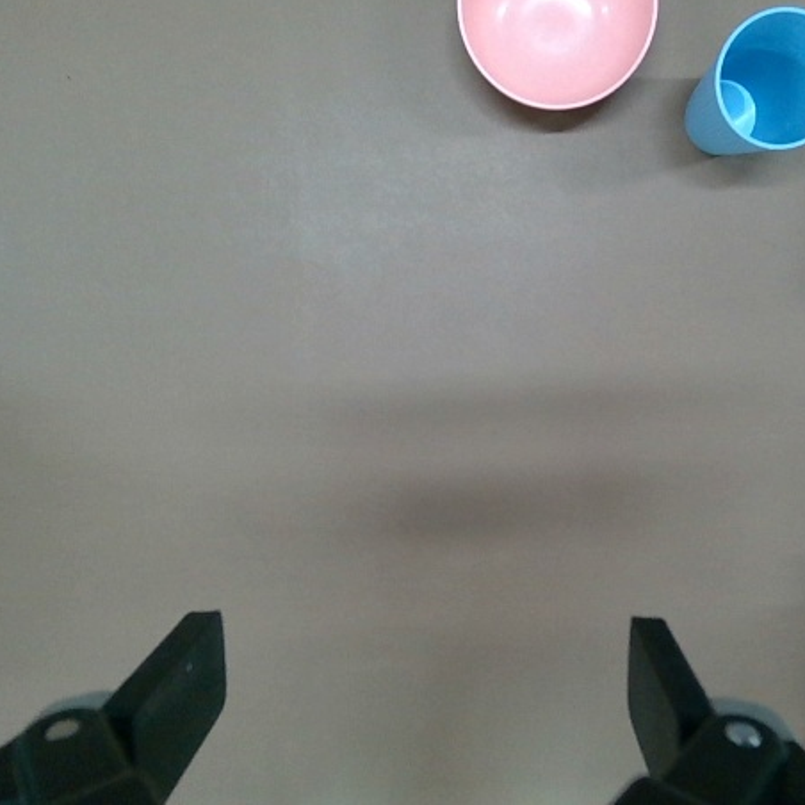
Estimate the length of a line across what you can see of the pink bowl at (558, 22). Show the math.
Real size: about 13.1 cm
Opposite edges: (462, 30), (654, 30)
Apparent size = 654 - 462 = 192 px
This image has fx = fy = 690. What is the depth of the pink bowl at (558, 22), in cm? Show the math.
Distance = focal length * real size / apparent size = 690 * 13.1 / 192 = 47.1 cm
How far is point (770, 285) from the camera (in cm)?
54.4
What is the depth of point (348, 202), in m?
0.528
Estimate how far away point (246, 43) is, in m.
0.509
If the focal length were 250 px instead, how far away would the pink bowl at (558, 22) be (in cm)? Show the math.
Distance = focal length * real size / apparent size = 250 * 13.1 / 192 = 17.1 cm
